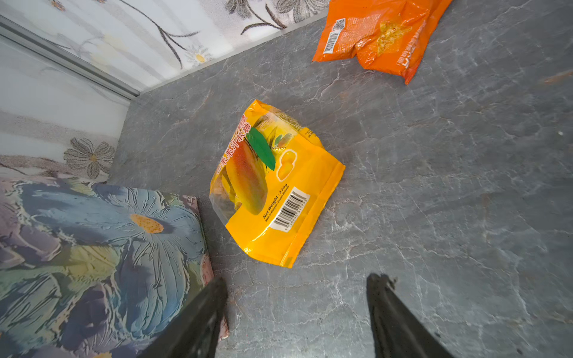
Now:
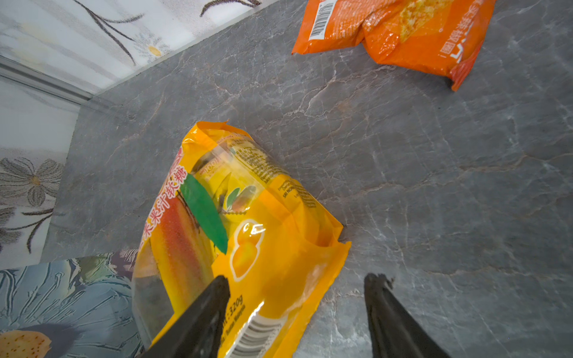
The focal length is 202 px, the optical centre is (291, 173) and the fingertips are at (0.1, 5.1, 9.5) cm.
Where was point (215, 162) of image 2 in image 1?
[267, 121]
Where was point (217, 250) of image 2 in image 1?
[268, 169]
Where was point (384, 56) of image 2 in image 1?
[368, 64]
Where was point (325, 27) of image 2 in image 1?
[333, 46]
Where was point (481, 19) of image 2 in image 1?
[420, 45]
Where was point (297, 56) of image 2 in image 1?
[314, 63]
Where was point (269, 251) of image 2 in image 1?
[300, 165]
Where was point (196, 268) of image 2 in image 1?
[255, 180]
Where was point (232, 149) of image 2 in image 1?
[277, 114]
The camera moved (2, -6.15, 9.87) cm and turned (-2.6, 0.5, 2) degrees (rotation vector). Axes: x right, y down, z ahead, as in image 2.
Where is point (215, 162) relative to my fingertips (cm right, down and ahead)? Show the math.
In image 1: (267, 121)
Lens distortion: small, but non-square pixels can throw off triangulation
Depth ≈ 13.9 cm
Right of the camera = (x - centre x) * depth / focal length = (215 - 291) * 13.9 / 202 = -5.2 cm
Down from the camera = (y - centre y) * depth / focal length = (162 - 173) * 13.9 / 202 = -0.8 cm
Offset = (right, down, depth) - fingertips = (-5.2, -0.8, 13.9) - (0.1, 5.1, 9.5) = (-5.3, -5.9, 4.4) cm
Between the fingers? no
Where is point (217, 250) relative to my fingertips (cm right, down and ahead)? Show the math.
In image 1: (268, 169)
Lens distortion: small
With the camera's turn undone = (268, 169) rotated by (2.6, -0.5, -2) degrees = (266, 161)
Parallax in y = 161 - 250 = -89 px
Pixels from centre = 161 - 173 = -12 px
Depth = (focal length * move down - pixels from centre * move ahead) / parallax = (202 * (-6.15) - (-12) * 9.87) / (-89) = (-1242.3 - (-118.44)) / (-89) = -1123.86 / (-89) = 12.6 cm
Right of the camera ≈ -4.6 cm
Down from the camera ≈ 4.5 cm
Offset = (right, down, depth) - fingertips = (-4.6, 4.5, 12.6) - (0.1, 5.1, 9.5) = (-4.7, -0.6, 3.1) cm
Between the fingers? no
